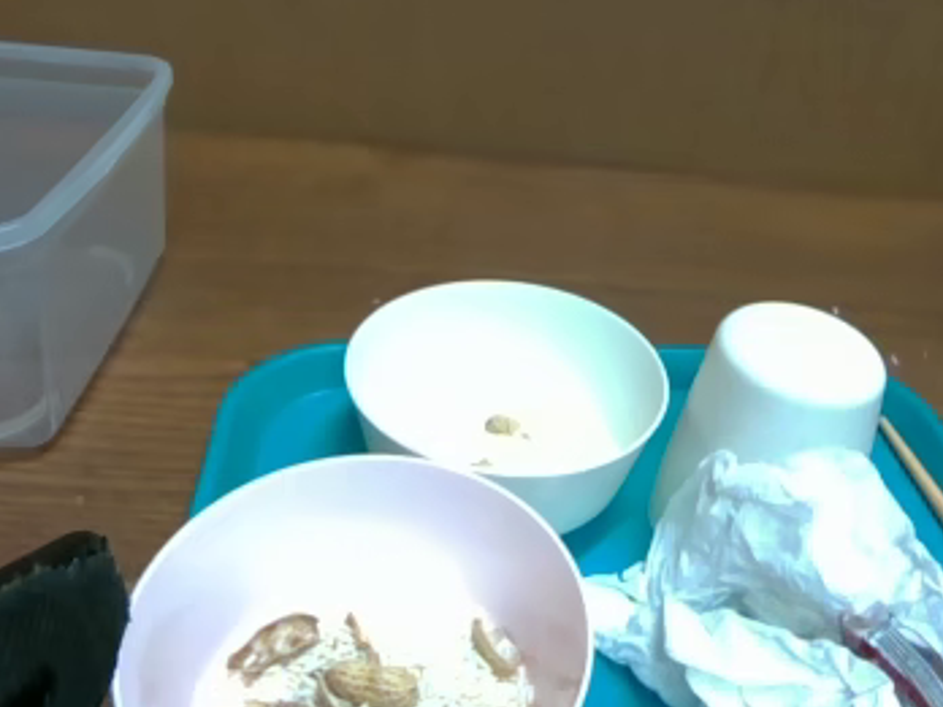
Q: Report fingertip-to-teal tray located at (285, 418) range.
A: 28.1 cm
Q: How far left/right must the TCP travel to sit in line with the bowl located at (508, 380)?
A: Left 1.5 cm
Q: Robot, how far forward along the tool axis is the bowl located at (508, 380) from your fingertips?
A: 24.0 cm
